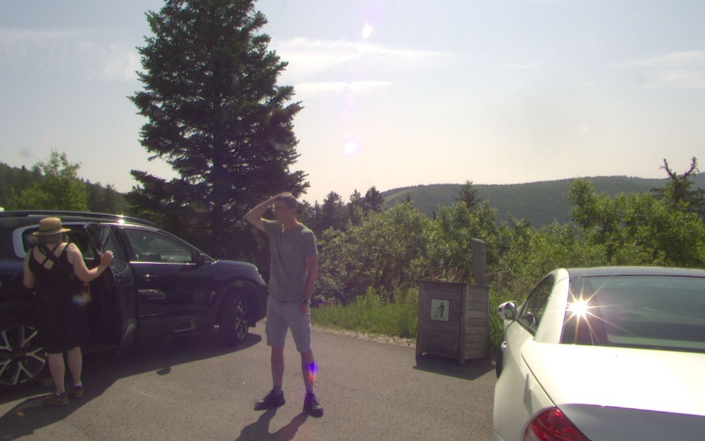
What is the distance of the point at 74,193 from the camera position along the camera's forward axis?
61.4ft

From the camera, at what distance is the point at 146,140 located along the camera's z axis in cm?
1570

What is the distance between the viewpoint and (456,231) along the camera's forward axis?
2077 cm

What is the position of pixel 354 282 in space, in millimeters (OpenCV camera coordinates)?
(62, 2507, 20650)

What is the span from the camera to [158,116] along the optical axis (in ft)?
46.3

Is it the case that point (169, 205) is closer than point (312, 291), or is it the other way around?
point (312, 291)

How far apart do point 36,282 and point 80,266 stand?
39cm

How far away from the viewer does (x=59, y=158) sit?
743 inches

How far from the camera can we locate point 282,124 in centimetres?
1582

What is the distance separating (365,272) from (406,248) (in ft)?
7.77

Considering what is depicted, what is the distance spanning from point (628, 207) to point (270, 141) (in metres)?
11.6

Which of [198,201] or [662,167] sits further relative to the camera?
[662,167]

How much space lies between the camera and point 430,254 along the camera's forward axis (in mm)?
19503

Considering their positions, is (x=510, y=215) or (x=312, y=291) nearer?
(x=312, y=291)

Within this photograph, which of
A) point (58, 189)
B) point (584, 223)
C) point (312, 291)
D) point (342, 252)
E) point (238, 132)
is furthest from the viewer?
point (342, 252)

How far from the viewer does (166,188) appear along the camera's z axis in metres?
14.9

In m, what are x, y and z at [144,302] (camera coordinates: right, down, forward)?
(-2.34, 0.88, 5.39)

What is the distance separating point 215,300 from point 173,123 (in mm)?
11355

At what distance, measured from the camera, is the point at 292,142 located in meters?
16.5

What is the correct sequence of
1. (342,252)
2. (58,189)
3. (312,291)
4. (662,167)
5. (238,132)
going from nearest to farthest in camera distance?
(312,291), (238,132), (58,189), (342,252), (662,167)

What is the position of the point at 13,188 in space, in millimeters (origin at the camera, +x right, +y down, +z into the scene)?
(-22355, -2016, 31230)

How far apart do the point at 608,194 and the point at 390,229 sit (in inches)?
350

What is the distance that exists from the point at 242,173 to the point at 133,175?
4156 mm
